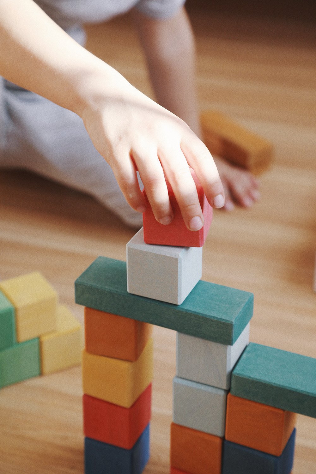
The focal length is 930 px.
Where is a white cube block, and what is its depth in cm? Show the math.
Location: (161, 270)
Opposite edges: (126, 261), (200, 277)
Span in the image = √((200 - 126)² + (277 - 261)²) = 76 px
Real span ≈ 4.8 cm
Distance from the camera = focal length · real span / span in the image = 930 · 4.8 / 76 = 58.7 cm
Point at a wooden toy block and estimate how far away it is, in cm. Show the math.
Location: (164, 313)
Opposite edges: (75, 284), (248, 321)
Span in the image = √((248 - 75)² + (321 - 284)²) = 177 px
Real span ≈ 11.6 cm
Distance from the camera = focal length · real span / span in the image = 930 · 11.6 / 177 = 60.9 cm
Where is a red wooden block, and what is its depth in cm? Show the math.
Location: (177, 223)
Opposite edges: (143, 236), (211, 210)
Span in the image = √((211 - 143)² + (236 - 210)²) = 73 px
Real span ≈ 4.6 cm
Distance from the camera = focal length · real span / span in the image = 930 · 4.6 / 73 = 58.6 cm
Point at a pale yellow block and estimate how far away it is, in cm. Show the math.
Location: (117, 377)
Opposite edges: (82, 382), (152, 371)
Span in the image = √((152 - 82)² + (382 - 371)²) = 71 px
Real span ≈ 4.9 cm
Distance from the camera = focal length · real span / span in the image = 930 · 4.9 / 71 = 64.2 cm
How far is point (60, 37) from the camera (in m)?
0.614
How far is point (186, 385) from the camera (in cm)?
62.5
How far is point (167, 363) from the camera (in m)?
0.800
